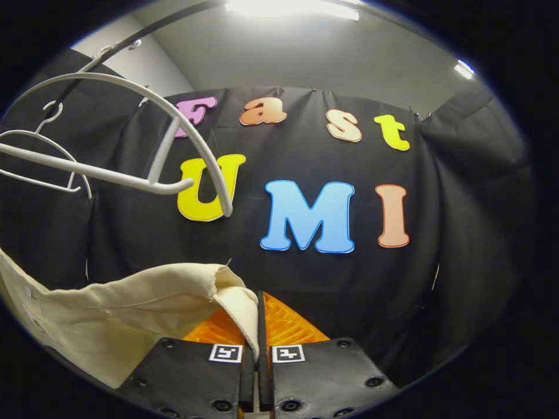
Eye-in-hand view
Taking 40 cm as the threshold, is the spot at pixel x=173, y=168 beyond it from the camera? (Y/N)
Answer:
Y
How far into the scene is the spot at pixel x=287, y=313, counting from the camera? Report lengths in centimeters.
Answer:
roughly 10.5 cm
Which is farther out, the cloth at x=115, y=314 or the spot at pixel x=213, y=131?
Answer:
the spot at pixel x=213, y=131
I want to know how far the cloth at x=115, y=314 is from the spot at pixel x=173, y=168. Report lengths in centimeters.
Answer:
roughly 77.3 cm
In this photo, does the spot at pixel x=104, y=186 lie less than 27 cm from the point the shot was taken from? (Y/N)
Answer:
N
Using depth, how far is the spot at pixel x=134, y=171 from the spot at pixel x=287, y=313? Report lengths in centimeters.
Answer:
roughly 95.7 cm
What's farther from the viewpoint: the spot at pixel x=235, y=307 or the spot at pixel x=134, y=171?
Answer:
the spot at pixel x=134, y=171
